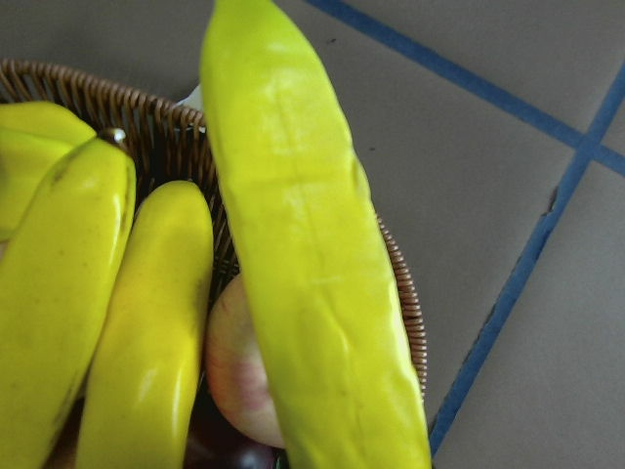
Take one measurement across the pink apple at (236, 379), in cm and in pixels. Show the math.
Real size ≈ 5.6 cm
Edges: (216, 301), (252, 438)
Size in pixels = √((252 − 216)² + (438 − 301)²) = 142 px
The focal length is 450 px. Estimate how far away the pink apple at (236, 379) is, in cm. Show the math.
Depth = focal length × real size / size in pixels = 450 × 5.6 / 142 = 17.7 cm
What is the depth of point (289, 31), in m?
0.136
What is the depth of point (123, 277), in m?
0.175
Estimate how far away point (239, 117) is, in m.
0.128
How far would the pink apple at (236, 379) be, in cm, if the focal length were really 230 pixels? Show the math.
Depth = focal length × real size / size in pixels = 230 × 5.6 / 142 = 9.1 cm
